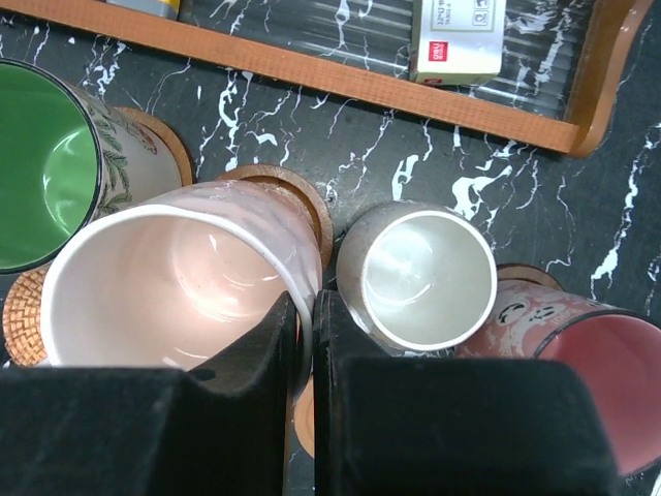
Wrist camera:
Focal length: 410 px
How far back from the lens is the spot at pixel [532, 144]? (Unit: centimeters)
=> It's about 29.1 cm away.
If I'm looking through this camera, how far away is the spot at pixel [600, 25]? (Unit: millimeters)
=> Approximately 290 mm.
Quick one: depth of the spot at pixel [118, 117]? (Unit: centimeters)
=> Somewhere near 22.5 cm.
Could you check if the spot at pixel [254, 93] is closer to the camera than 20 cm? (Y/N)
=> N
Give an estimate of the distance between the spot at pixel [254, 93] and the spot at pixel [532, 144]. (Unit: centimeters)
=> Approximately 20.8 cm.
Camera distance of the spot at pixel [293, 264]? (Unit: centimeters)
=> 12.7 cm from the camera.
